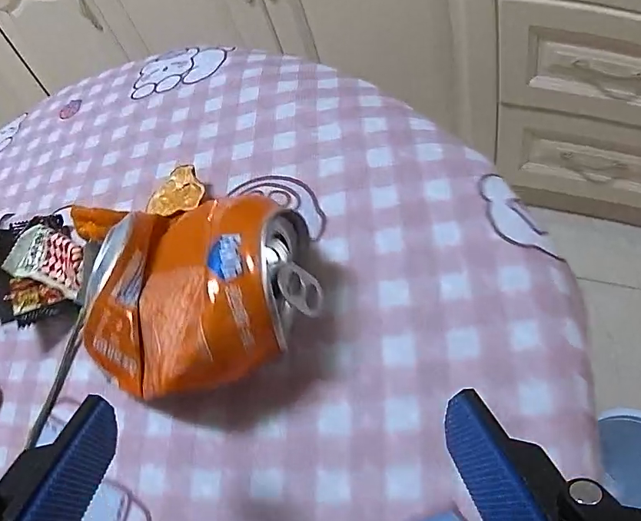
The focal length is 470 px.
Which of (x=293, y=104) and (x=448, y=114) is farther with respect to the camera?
(x=448, y=114)

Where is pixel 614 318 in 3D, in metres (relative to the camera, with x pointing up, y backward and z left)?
(-0.114, -0.833, -0.605)

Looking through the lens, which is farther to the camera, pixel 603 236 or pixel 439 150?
pixel 603 236

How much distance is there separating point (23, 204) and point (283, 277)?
0.793ft

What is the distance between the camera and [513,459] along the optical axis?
8.4 centimetres

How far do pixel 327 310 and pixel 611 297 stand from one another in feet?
2.97

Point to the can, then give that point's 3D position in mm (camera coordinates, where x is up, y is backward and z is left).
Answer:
(202, 297), at (-11, -144, 36)

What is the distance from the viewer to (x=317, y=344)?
18.0 cm

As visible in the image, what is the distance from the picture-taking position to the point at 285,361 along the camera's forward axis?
17.9 centimetres

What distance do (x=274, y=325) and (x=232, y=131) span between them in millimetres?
153

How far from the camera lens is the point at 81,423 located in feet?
0.30

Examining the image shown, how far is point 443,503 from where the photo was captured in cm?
13.7

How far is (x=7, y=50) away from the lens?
1.00m

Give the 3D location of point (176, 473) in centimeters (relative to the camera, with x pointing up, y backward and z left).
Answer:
(-8.2, -16.3, 5.4)

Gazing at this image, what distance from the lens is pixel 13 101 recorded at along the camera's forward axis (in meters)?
1.07

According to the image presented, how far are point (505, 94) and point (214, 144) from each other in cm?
68.1

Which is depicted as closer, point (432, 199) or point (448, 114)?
point (432, 199)

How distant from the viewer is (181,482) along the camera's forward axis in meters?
0.16
